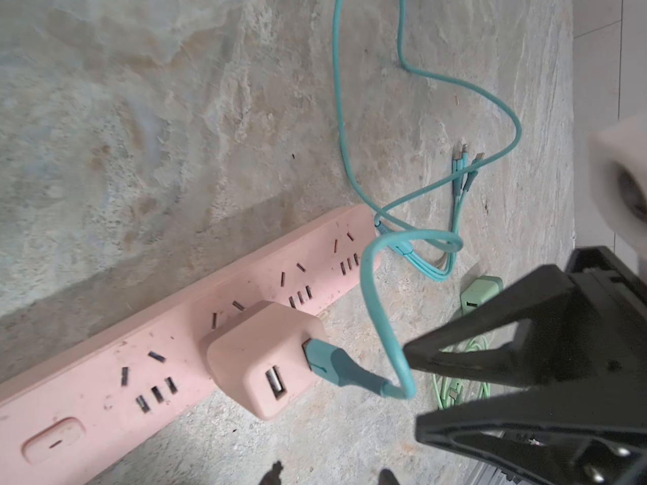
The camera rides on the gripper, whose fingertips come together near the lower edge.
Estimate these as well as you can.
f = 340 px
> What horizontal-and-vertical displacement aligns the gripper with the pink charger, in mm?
27 mm left; 8 mm up
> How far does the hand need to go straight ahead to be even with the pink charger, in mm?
around 42 mm
